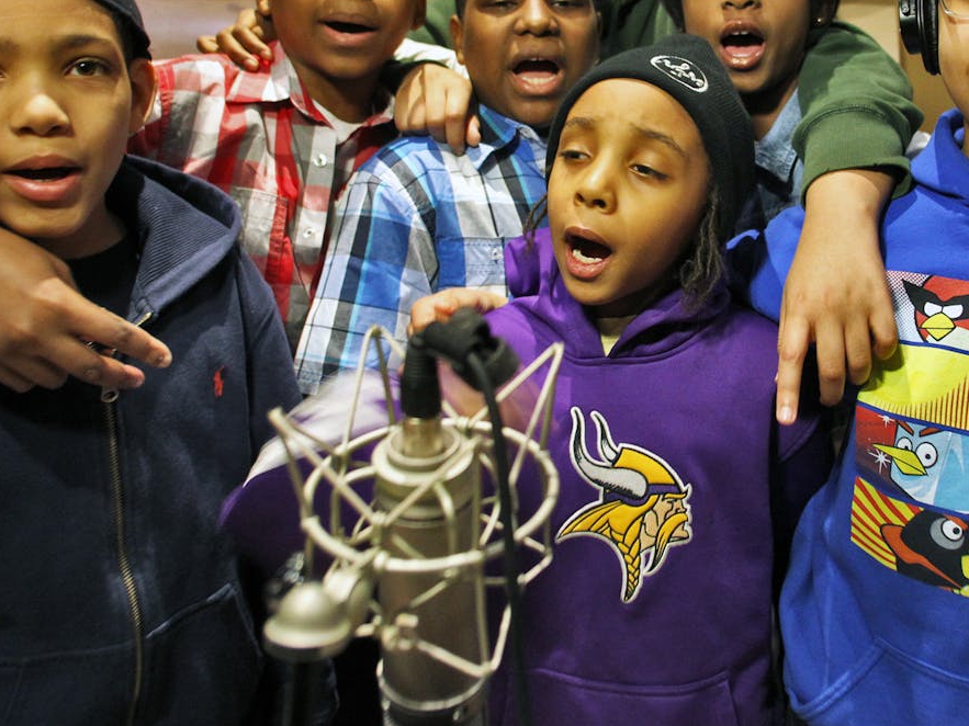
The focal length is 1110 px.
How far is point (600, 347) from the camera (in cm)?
81.1
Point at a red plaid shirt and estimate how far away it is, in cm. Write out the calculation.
Position in the image: (261, 159)
Endpoints: (186, 56), (324, 257)
Size in pixels = sqrt((324 - 186)**2 + (257 - 56)**2) = 244 px
Actual size ~ 24.3 cm
Distance from the camera = focal length * actual size / size in pixels = 1110 * 24.3 / 244 = 110.5 cm
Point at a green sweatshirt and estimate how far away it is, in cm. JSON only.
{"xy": [823, 86], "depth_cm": 102.0}
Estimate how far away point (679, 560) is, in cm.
77.3
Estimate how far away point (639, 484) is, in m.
0.774
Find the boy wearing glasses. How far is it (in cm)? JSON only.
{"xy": [303, 80], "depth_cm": 116.1}
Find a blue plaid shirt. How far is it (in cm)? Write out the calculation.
Position in the image: (418, 235)
Endpoints: (296, 356), (528, 128)
Size in pixels = sqrt((528 - 296)**2 + (356 - 128)**2) = 325 px
Actual size ~ 29.4 cm
Distance from the camera = focal length * actual size / size in pixels = 1110 * 29.4 / 325 = 100.4 cm
